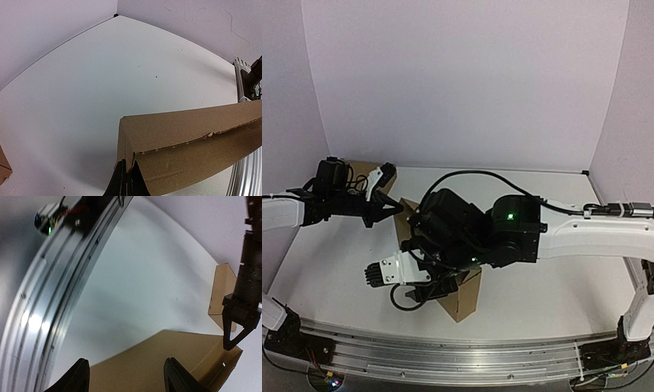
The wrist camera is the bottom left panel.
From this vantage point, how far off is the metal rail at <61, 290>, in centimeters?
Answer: 26.1 cm or so.
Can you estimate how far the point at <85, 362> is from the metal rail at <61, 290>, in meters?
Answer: Roughly 0.203 m.
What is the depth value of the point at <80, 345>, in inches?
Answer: I'd say 10.7 in.
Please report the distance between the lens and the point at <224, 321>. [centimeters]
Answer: The depth is 20.1 cm.
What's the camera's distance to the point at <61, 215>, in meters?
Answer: 0.273 m.
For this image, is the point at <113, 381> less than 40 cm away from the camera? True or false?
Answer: True
